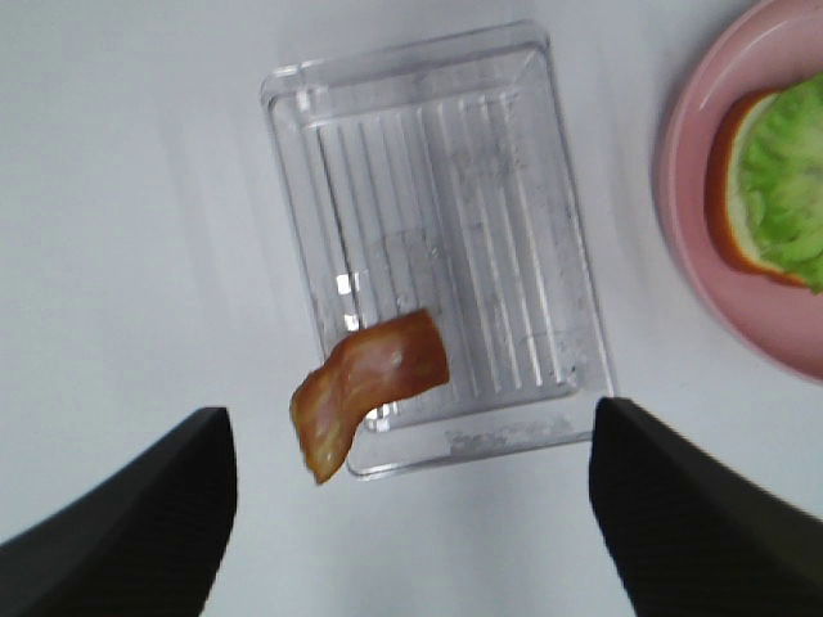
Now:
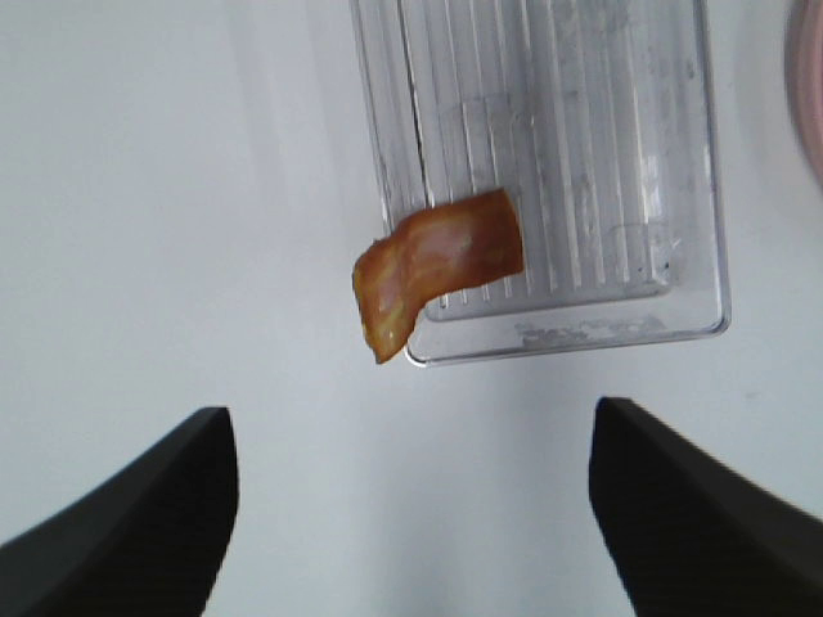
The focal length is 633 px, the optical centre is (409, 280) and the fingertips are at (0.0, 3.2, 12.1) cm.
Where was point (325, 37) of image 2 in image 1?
[260, 186]
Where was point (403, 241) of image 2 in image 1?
[337, 365]
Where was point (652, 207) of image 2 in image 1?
[555, 319]
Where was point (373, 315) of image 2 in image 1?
[311, 441]
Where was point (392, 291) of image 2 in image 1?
[329, 414]
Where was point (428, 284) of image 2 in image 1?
[365, 399]
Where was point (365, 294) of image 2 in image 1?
[303, 423]
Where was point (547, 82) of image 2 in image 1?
[455, 218]
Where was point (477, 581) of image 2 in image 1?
out of view
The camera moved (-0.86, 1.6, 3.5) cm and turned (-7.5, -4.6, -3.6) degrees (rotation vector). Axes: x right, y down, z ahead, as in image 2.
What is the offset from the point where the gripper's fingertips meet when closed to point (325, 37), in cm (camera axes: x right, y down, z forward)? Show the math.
In image 1: (260, 186)
Lens distortion: small
Corrected for the turn = (260, 186) rotated by (7.5, 4.6, 3.6) degrees = (318, 93)
Disparity in y = 93 - 37 = 56 px
Pixels from centre = 93 - 280 = -187 px
Depth = (focal length * move down - pixels from centre * move ahead) / disparity = (633 * 1.6 - (-187) * 3.5) / 56 = (1012.8 - (-654.5)) / 56 = 1667.3 / 56 = 29.8 cm
Right of the camera = (x - centre x) * depth / focal length = (325 - 409) * 29.8 / 633 = -4.0 cm
Down from the camera = (y - centre y) * depth / focal length = (37 - 280) * 29.8 / 633 = -11.4 cm
From the fingertips = (right, down, depth) - fingertips = (-4.0, -11.4, 29.8) - (0.0, 3.2, 12.1) = (-4.0, -14.6, 17.7) cm
Between the fingers? no
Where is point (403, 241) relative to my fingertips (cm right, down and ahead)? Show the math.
In image 1: (337, 365)
Lens distortion: small
Corrected for the turn = (337, 365) rotated by (7.5, 4.6, 3.6) degrees = (386, 278)
Disparity in y = 278 - 241 = 37 px
Pixels from centre = 278 - 280 = -2 px
Depth = (focal length * move down - pixels from centre * move ahead) / disparity = (633 * 1.6 - (-2) * 3.5) / 37 = (1012.8 - (-7)) / 37 = 1019.8 / 37 = 27.6 cm
Right of the camera = (x - centre x) * depth / focal length = (403 - 409) * 27.6 / 633 = -0.3 cm
Down from the camera = (y - centre y) * depth / focal length = (241 - 280) * 27.6 / 633 = -1.7 cm
From the fingertips = (right, down, depth) - fingertips = (-0.3, -1.7, 27.6) - (0.0, 3.2, 12.1) = (-0.3, -4.9, 15.5) cm
Between the fingers? no
